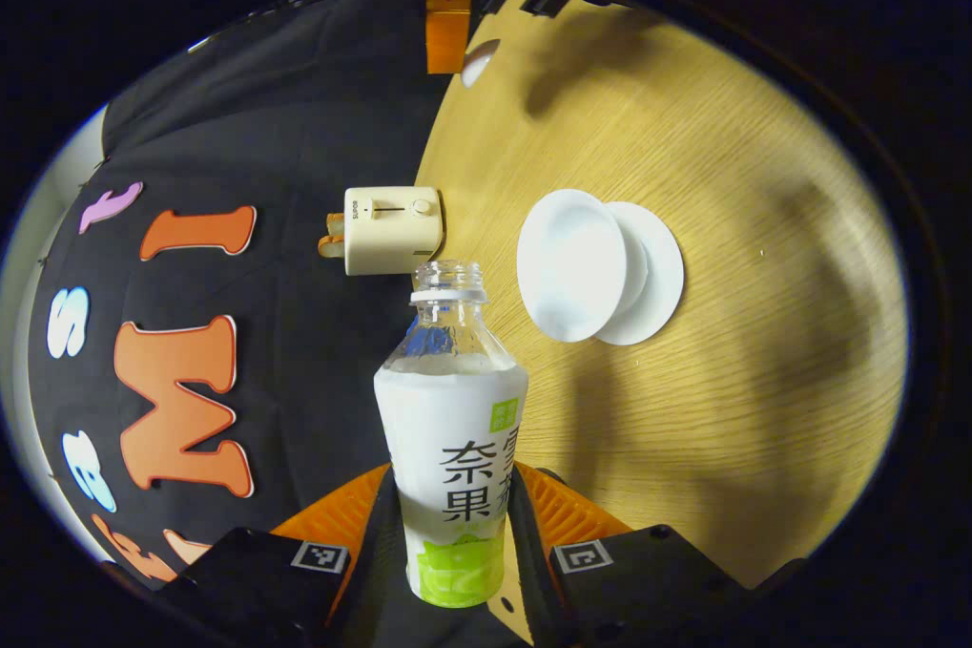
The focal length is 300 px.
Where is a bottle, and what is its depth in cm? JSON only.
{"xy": [451, 382], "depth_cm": 9.2}
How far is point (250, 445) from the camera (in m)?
0.434
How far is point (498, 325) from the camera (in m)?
0.331
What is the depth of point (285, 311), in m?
0.510
